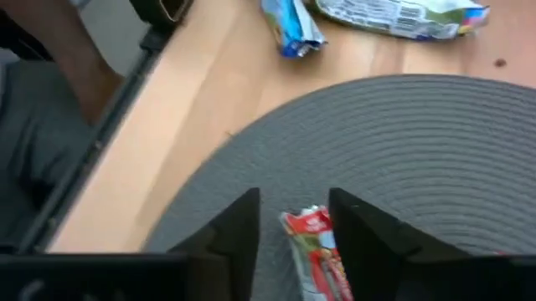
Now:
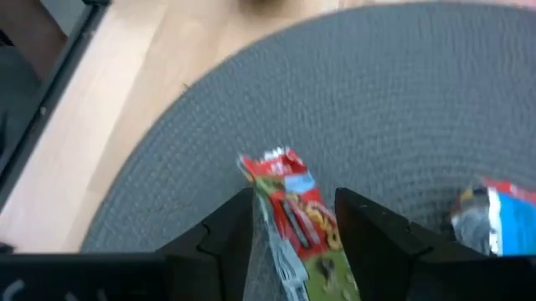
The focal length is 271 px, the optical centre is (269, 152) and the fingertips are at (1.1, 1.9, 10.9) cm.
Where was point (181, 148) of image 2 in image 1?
[223, 192]
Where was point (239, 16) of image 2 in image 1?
[279, 73]
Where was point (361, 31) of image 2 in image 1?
[390, 97]
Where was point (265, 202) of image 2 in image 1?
[301, 255]
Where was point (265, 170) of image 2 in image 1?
[302, 224]
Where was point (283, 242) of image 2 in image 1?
[317, 295]
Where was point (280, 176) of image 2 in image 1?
[316, 232]
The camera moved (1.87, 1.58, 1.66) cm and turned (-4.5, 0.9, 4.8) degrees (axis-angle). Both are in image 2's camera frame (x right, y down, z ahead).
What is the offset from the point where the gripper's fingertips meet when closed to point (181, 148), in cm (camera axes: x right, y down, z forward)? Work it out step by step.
Same point in image 1: (223, 192)
Lens distortion: small
Corrected for the turn = (223, 192) rotated by (4.5, -0.9, -4.8) degrees = (222, 174)
Shift in x = 222 - 181 = 41 px
Pixels from centre = 222 - 269 = -47 px
Depth = (focal length · move right - pixels from centre · move ahead) / shift = (271 · 1.87 - (-47) · 1.66) / 41 = (506.77 - (-78.02)) / 41 = 584.79 / 41 = 14.3 cm
Right of the camera = (x - centre x) · depth / focal length = (181 - 269) · 14.3 / 271 = -4.6 cm
Down from the camera = (y - centre y) · depth / focal length = (148 - 152) · 14.3 / 271 = -0.2 cm
Offset = (right, down, depth) - fingertips = (-4.6, -0.2, 14.3) - (1.1, 1.9, 10.9) = (-5.7, -2.1, 3.4) cm
Would the fingertips close on that exact spot? no
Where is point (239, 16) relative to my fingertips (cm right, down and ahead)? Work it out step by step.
Same point in image 1: (279, 73)
Lens distortion: small
Corrected for the turn = (279, 73) rotated by (4.5, -0.9, -4.8) degrees = (267, 49)
Shift in y = 49 - 16 = 33 px
Pixels from centre = 49 - 152 = -103 px
Depth = (focal length · move down - pixels from centre · move ahead) / shift = (271 · 1.58 - (-103) · 1.66) / 33 = (428.18 - (-170.98)) / 33 = 599.16 / 33 = 18.2 cm
Right of the camera = (x - centre x) · depth / focal length = (239 - 269) · 18.2 / 271 = -2.0 cm
Down from the camera = (y - centre y) · depth / focal length = (16 - 152) · 18.2 / 271 = -9.1 cm
Offset = (right, down, depth) - fingertips = (-2.0, -9.1, 18.2) - (1.1, 1.9, 10.9) = (-3.1, -11.0, 7.3) cm
Would the fingertips close on that exact spot? no
